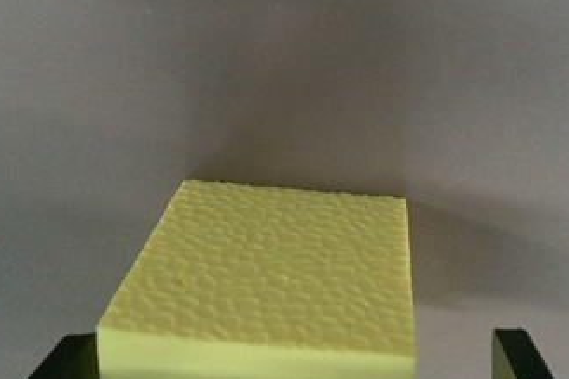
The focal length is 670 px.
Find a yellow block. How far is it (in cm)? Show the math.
Pixel: (258, 322)
Edges: (99, 346), (414, 346)
Span in the image = 414 - 99 = 315 px
Actual span ≈ 5.8 cm
Depth = focal length · actual span / span in the image = 670 · 5.8 / 315 = 12.3 cm
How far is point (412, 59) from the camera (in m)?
0.162
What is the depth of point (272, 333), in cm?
12.3
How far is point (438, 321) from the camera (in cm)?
18.8
